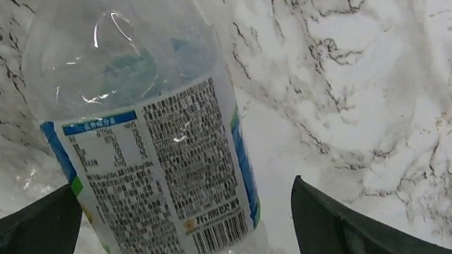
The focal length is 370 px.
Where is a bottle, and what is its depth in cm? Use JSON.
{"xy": [131, 97], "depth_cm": 10.3}
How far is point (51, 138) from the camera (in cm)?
10.9
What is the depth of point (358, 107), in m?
0.218
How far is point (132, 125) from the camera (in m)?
0.105
